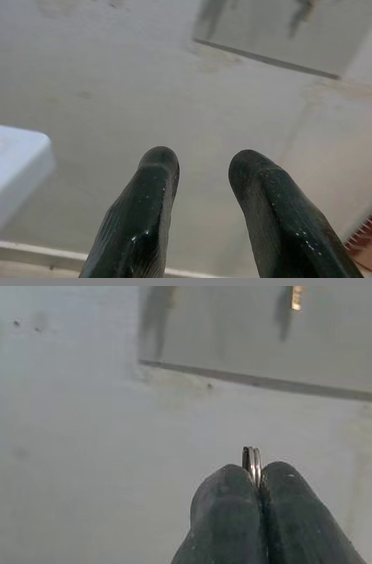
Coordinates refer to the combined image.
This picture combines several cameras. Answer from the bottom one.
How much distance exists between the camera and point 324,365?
16.56 inches

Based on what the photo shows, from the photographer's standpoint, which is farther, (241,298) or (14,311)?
(14,311)

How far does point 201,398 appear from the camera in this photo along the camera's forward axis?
1.619 ft

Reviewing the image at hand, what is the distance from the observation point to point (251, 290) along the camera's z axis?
43.6cm

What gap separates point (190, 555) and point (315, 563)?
0.019 meters

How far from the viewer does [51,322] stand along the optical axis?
1.864 feet

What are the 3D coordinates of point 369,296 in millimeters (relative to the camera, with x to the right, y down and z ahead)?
(164, -115, 388)

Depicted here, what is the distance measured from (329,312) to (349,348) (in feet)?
0.129

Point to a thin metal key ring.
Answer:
[250, 459]

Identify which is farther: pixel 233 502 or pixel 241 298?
pixel 241 298

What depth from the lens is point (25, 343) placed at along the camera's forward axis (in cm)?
59.7

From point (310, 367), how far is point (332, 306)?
0.059m

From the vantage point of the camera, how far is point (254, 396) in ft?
1.520

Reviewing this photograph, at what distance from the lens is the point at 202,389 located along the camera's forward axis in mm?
490

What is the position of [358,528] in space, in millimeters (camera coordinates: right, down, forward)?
(184, 111, 446)

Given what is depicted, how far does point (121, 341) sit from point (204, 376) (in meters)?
0.113

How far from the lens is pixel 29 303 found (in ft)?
1.893

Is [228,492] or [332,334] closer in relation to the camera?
[228,492]
